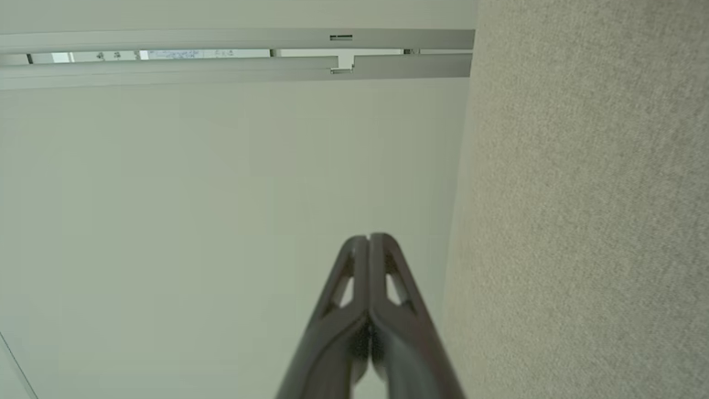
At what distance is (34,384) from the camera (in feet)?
3.388

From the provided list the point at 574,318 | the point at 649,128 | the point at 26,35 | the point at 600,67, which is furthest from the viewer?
the point at 26,35

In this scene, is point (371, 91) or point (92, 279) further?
point (92, 279)

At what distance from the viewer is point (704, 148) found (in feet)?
0.520

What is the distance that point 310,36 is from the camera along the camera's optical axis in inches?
27.84

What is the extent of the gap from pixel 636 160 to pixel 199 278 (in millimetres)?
864

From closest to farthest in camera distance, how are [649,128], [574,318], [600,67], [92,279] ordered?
1. [649,128]
2. [600,67]
3. [574,318]
4. [92,279]

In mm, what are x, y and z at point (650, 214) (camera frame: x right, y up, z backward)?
(122, -6, -185)

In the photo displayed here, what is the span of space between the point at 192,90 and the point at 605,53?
25.91 inches

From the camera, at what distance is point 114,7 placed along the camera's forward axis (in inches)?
26.53

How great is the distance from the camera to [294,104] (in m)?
0.759

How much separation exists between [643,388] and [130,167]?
0.807 meters

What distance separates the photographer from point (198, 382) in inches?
41.73

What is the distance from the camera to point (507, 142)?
0.328 m

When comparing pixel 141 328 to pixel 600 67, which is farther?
pixel 141 328

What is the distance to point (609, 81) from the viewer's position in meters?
0.207

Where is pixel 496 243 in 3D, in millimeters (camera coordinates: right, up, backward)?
(110, -35, -352)

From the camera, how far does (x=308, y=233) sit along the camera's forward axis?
2.882ft

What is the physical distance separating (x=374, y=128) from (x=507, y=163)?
474 millimetres

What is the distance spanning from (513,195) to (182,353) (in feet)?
3.049

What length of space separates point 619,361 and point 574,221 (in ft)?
0.236

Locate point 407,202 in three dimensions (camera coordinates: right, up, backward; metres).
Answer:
(0.101, -0.007, -0.856)

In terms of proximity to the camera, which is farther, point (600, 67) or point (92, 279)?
point (92, 279)
